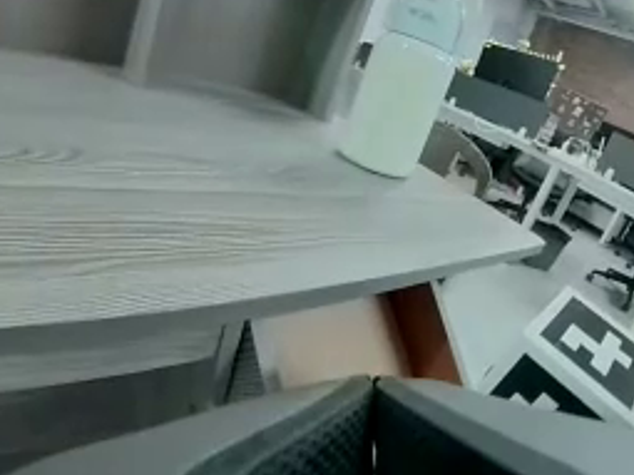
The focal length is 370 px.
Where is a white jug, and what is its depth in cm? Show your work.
Pixel: (408, 75)
Endpoints: (374, 47), (450, 78)
Size in pixels = sqrt((450 - 374)^2 + (78 - 47)^2) = 82 px
Physical size ≈ 7.4 cm
Distance from the camera = focal length * physical size / size in pixels = 370 * 7.4 / 82 = 33.4 cm
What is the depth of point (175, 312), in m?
0.12
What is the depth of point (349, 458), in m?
0.09
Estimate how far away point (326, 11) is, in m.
0.51
